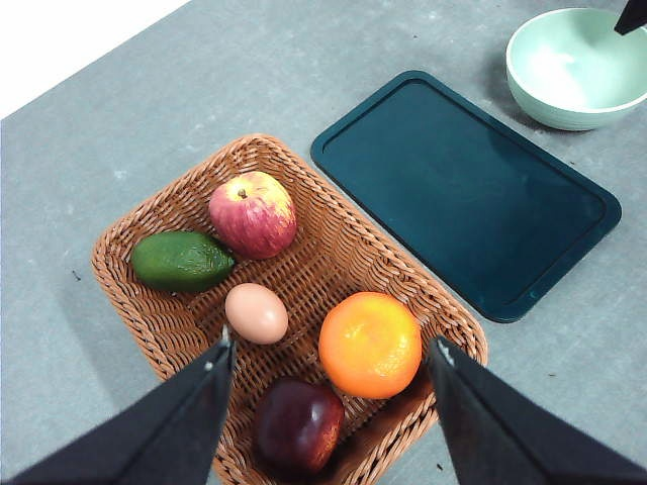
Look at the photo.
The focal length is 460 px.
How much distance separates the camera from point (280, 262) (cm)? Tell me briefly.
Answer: Somewhere near 42.7 cm.
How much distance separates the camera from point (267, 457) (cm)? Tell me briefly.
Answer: Somewhere near 30.4 cm.
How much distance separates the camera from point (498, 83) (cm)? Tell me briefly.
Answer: Somewhere near 50.4 cm.
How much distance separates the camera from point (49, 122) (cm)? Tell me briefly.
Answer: Somewhere near 57.8 cm.
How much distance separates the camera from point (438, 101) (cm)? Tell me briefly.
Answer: Somewhere near 49.9 cm.
